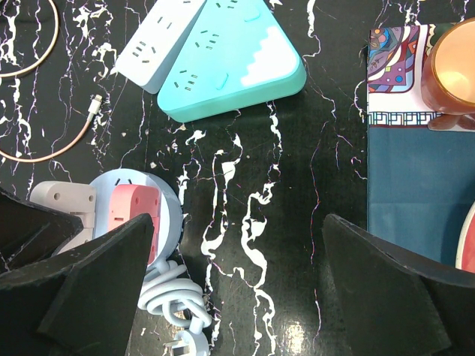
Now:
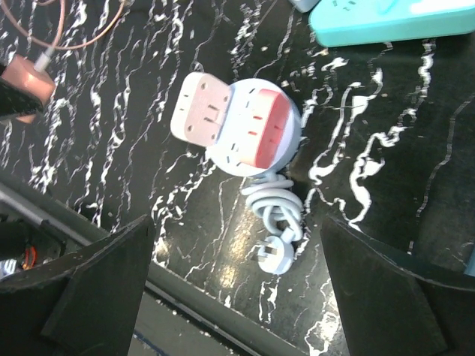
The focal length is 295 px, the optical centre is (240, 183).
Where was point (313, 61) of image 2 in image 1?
[174, 138]
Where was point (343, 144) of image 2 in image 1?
[224, 212]
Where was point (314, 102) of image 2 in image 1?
[186, 177]
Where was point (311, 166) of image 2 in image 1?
[200, 241]
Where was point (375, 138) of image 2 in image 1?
[252, 199]
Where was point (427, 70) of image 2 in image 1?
[276, 128]
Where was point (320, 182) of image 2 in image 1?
[214, 255]
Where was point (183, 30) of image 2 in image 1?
[31, 130]
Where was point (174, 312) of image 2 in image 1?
out of view
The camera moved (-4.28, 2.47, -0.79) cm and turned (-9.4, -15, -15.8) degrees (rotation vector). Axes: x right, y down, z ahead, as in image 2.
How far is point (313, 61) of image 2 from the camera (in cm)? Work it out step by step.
Same point in image 1: (174, 138)
Lens distortion: small
Corrected for the turn = (174, 138) rotated by (9.4, 15, 15.8) degrees = (272, 82)
Parallax in x = 272 − 313 = -41 px
Pixels from centre = 272 − 240 = 32 px
Depth = (focal length × move right − pixels from centre × move ahead) ÷ parallax = (295 × (-4.28) − 32 × (-0.79)) ÷ (-41) = (-1262.6 − (-25.28)) ÷ (-41) = -1237.32 ÷ (-41) = 30.2 cm
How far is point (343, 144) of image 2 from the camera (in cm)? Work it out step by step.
Same point in image 1: (224, 212)
Lens distortion: small
Corrected for the turn = (224, 212) rotated by (9.4, 15, 15.8) degrees = (301, 169)
Parallax in x = 301 − 343 = -42 px
Pixels from centre = 301 − 240 = 61 px
Depth = (focal length × move right − pixels from centre × move ahead) ÷ parallax = (295 × (-4.28) − 61 × (-0.79)) ÷ (-42) = (-1262.6 − (-48.19)) ÷ (-42) = -1214.41 ÷ (-42) = 28.9 cm
